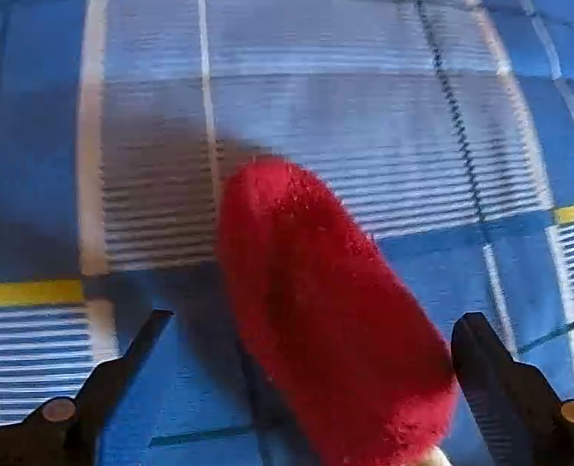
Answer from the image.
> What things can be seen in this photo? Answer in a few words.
A fuzzy red object, patterned cloth, gripper fingers
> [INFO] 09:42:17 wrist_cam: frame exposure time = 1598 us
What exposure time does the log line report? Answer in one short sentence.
The log line reports an exposure time of 1598 us.
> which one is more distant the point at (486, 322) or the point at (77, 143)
point at (77, 143)
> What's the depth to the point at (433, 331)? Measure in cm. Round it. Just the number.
11
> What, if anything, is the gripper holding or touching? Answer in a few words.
Possibly touching the item by the right finger
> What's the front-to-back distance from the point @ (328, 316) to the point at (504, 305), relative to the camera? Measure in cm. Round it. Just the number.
5
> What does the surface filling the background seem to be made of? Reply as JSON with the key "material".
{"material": "fabric"}
